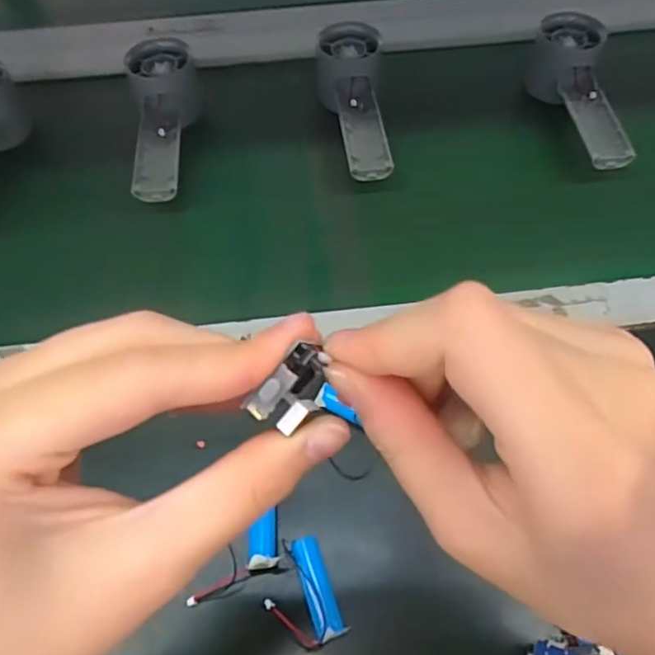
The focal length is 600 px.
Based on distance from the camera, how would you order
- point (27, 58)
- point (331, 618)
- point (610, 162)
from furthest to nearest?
point (27, 58)
point (610, 162)
point (331, 618)

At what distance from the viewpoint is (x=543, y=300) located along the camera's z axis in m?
0.420

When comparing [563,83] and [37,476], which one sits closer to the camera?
[37,476]

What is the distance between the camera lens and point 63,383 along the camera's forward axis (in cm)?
12.7

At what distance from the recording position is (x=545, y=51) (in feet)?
1.679

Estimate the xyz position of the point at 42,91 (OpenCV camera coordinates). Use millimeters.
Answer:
(-257, -213, 538)

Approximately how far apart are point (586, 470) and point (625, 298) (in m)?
0.346

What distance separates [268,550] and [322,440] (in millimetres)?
197

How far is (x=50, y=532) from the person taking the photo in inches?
5.19

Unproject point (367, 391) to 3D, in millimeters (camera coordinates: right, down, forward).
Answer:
(10, 16, 147)

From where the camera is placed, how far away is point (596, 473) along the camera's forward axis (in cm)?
11.3

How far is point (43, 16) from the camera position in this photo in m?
0.886

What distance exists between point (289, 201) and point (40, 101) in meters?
0.261

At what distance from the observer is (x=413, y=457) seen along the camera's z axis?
14.9 cm

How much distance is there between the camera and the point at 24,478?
0.126m

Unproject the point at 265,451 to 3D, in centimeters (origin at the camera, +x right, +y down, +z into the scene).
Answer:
(-1.5, 3.1, 14.8)

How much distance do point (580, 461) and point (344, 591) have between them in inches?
9.58

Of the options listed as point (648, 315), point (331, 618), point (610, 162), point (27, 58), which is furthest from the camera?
point (27, 58)

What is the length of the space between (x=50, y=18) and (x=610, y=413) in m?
1.029

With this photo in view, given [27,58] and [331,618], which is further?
[27,58]

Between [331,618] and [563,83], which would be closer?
[331,618]

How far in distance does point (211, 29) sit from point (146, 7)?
51.8 cm

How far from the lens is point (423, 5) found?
2.097 ft
